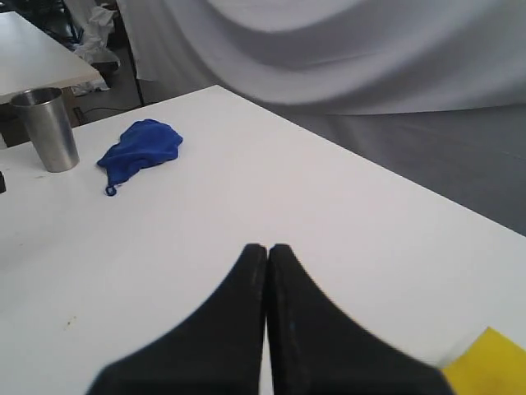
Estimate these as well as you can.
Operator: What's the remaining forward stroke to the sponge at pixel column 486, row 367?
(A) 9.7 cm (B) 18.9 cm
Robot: (B) 18.9 cm
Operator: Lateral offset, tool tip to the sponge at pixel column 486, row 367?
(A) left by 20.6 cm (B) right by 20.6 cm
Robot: (B) right by 20.6 cm
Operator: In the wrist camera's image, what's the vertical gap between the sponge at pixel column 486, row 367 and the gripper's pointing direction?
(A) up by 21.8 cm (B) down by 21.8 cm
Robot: (B) down by 21.8 cm
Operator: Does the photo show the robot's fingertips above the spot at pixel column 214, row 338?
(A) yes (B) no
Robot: (A) yes
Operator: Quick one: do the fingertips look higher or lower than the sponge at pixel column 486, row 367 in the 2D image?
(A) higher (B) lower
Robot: (A) higher
